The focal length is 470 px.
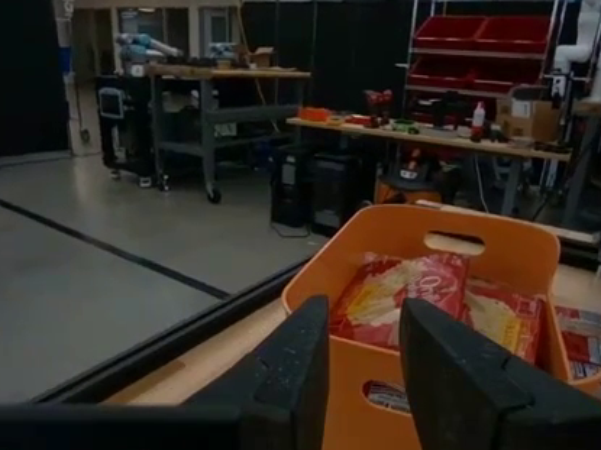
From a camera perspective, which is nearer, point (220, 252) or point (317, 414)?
point (317, 414)

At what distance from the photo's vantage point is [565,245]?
661 mm

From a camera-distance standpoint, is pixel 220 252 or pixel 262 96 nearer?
pixel 220 252

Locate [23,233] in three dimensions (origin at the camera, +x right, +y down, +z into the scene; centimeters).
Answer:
(-159.8, 5.2, 279.2)

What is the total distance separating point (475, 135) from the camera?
261.3 centimetres

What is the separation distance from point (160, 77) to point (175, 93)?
16.7cm

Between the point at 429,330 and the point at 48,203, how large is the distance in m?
3.759

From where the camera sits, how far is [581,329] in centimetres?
46.7

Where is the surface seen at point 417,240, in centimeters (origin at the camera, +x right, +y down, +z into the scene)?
(12.1, 1.7, 47.6)

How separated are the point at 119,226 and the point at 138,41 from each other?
1.852 m

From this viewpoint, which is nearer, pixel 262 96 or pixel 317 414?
pixel 317 414

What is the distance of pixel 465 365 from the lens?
69mm

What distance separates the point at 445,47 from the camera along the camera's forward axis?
3.399 meters

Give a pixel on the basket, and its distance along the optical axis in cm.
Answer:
(361,420), 25.5 cm

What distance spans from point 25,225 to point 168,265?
3.662ft

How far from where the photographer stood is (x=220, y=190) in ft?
12.691

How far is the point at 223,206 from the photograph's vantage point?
3.500 metres

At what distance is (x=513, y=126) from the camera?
2.497m
